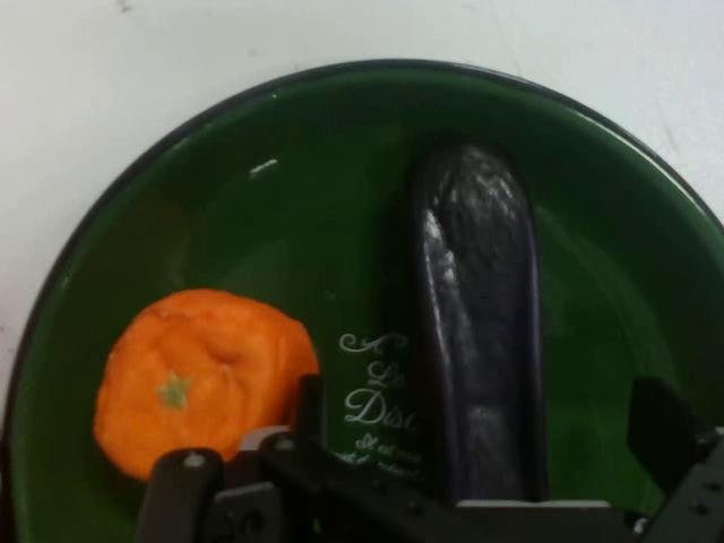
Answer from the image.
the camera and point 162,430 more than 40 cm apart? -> No
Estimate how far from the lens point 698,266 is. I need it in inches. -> 8.6 in
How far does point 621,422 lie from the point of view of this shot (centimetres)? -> 22.7 cm
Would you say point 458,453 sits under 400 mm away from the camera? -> Yes
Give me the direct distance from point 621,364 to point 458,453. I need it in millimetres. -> 70 mm
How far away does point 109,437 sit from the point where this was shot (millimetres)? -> 186 mm
